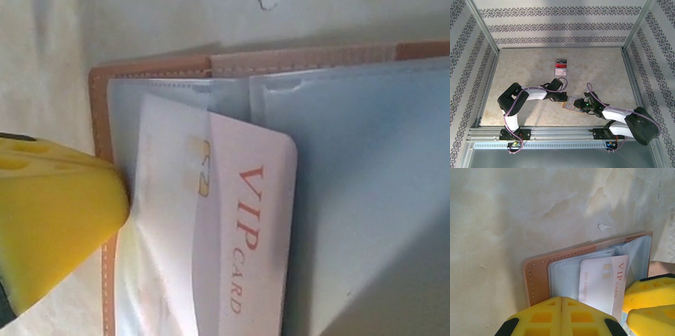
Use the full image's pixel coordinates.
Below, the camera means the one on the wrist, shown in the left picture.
| the spot at (298, 263) depth (from camera) | 96 mm |
| the white VIP card at (241, 240) camera range | 103 mm |
| depth to the spot at (395, 276) | 77 mm |
| the spot at (153, 21) depth from viewpoint | 123 mm |
